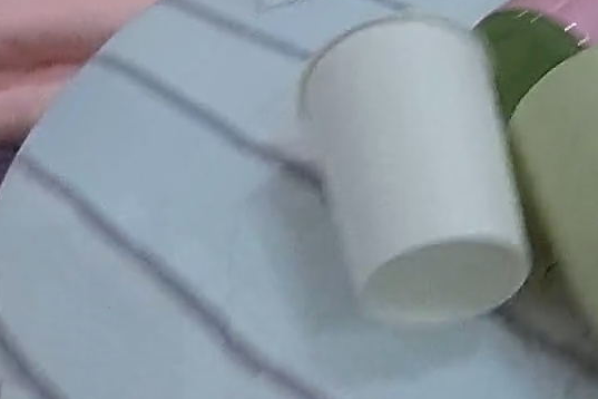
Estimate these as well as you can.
### If only the left half of the picture were kept, would the white paper cup be cropped out?
Yes.

### For a grab at the centre of this view, which way should the robot correct to get the white paper cup, right or left?
Right.

